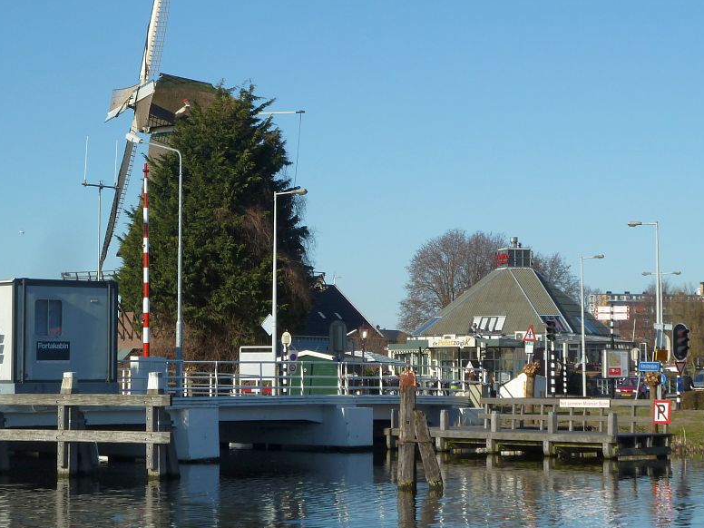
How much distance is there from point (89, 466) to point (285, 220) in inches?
1032

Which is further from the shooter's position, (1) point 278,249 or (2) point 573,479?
(1) point 278,249

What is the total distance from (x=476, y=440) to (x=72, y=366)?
12.3 metres

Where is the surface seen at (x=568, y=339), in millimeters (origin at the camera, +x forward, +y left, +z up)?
(72955, -12589, -4406)

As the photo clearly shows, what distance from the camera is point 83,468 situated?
28.5m

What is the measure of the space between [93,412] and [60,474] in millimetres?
3249

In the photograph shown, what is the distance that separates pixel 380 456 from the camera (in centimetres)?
3540

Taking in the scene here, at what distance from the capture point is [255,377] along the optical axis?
33.7 metres

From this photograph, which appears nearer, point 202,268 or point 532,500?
point 532,500

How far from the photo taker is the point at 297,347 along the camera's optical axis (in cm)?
6889

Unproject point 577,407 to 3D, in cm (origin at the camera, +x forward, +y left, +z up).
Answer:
(3588, -645, -411)

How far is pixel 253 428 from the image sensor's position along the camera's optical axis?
1566 inches

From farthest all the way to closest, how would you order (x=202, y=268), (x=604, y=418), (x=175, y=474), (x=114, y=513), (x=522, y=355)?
(x=522, y=355)
(x=202, y=268)
(x=604, y=418)
(x=175, y=474)
(x=114, y=513)

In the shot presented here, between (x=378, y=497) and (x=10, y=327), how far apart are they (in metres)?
10.9

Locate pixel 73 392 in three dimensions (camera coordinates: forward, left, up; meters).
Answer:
(27.20, 6.05, -2.78)

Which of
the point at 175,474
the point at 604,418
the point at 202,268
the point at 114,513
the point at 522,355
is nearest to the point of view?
the point at 114,513

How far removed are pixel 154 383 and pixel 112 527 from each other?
7.55m

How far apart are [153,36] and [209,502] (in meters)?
52.1

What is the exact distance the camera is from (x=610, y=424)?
3104 centimetres

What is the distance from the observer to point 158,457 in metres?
26.8

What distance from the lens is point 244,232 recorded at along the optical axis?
51.3m

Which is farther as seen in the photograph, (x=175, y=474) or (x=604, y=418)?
(x=604, y=418)

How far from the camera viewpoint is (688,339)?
32379mm
